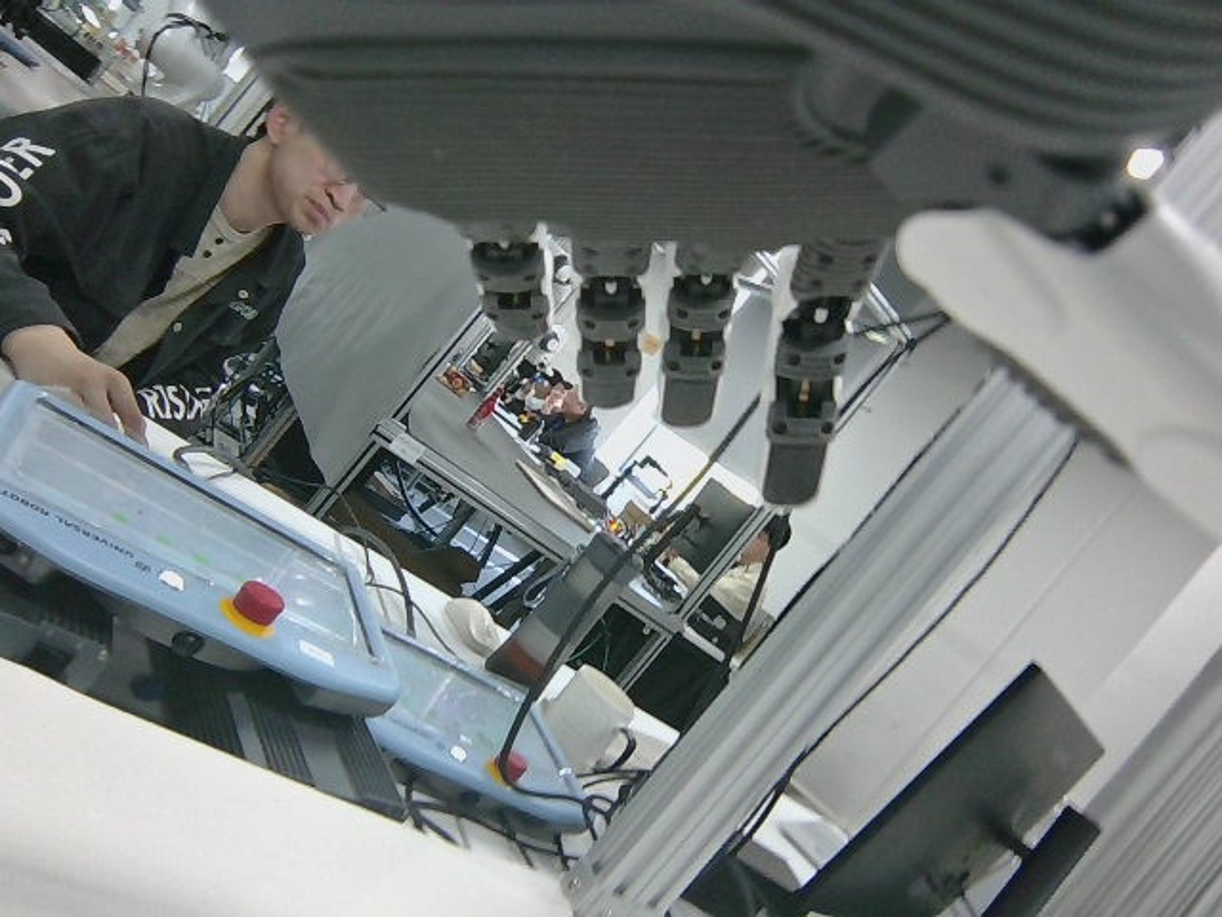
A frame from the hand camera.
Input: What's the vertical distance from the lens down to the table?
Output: ~10.6 inches.
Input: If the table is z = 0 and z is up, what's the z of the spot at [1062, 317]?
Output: ~11.9 inches.
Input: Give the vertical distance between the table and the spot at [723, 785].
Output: ~4.8 inches.
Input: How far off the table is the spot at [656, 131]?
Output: ~11.3 inches.
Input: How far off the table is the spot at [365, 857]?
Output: ~0.0 inches.
